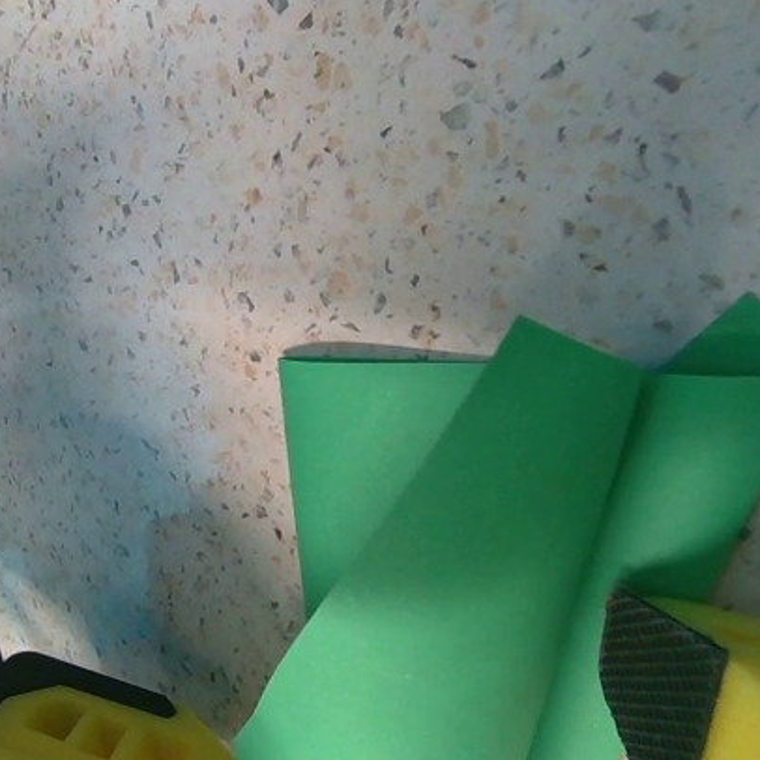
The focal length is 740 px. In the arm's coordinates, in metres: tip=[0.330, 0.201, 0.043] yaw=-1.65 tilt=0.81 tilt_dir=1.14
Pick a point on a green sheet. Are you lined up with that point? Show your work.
Green sheet: pixel (480, 500)
Going straight down, the gripper lands at: (374, 584)
Offset right in the image: about 0.014 m
Offset up in the image: about 0.014 m
Image right, in the arm's axes = (cos(yaw), sin(yaw)) = (cos(-1.65), sin(-1.65)) = (-0.079, -0.997)
Image up, in the arm's axes = (-sin(yaw), cos(yaw)) = (0.997, -0.079)
Move = offset right * image right + offset up * image up = 0.014 * (-0.079, -0.997) + 0.014 * (0.997, -0.079) = (0.013, -0.015) m
Target = tip + move = (0.330, 0.201) + (0.013, -0.015) = (0.343, 0.186) m
Distance to move = sqrt(0.013^2 + (-0.015)^2) = 0.01985 m
Lined up (within 0.02 m)? 0.01985 < 0.02, so yes
